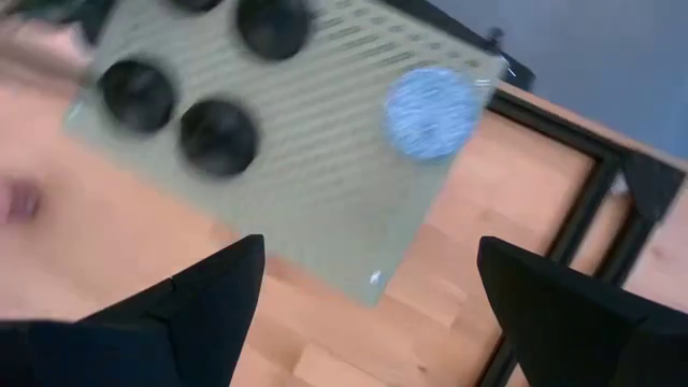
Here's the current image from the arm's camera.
**For a student exercise: find the displacement, in the gripper frame, from the fingertips to the small blue tin near (432, 113).
Options: right 4.8 cm, up 2.3 cm, forward 13.7 cm | right 4.8 cm, down 2.3 cm, forward 13.7 cm | left 4.8 cm, down 2.3 cm, forward 13.7 cm | left 4.8 cm, up 2.3 cm, forward 13.7 cm**
right 4.8 cm, up 2.3 cm, forward 13.7 cm

